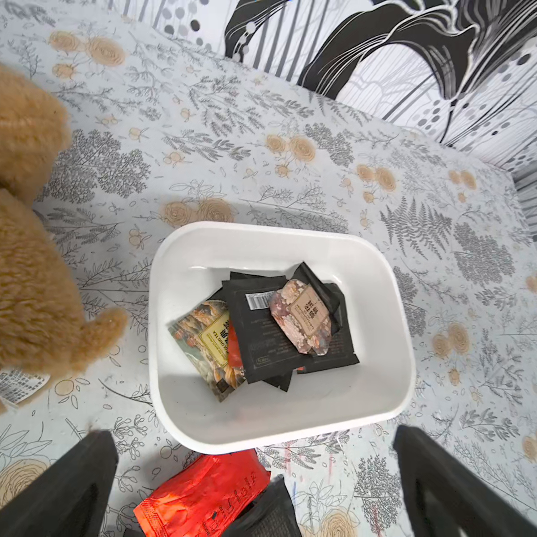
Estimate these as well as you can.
Of the two objects the barcode label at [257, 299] and the red sachet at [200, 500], which is at the greater distance from the gripper's fingertips?
A) the red sachet
B) the barcode label
Answer: B
Horizontally in the frame, is the hand to the right or left of the black tea bag at [272, 356]?
A) right
B) left
Answer: B
To bring the black tea bag at [272, 356] over to the red sachet, does the robot need to move it down or up in the image?
A) up
B) down
Answer: B
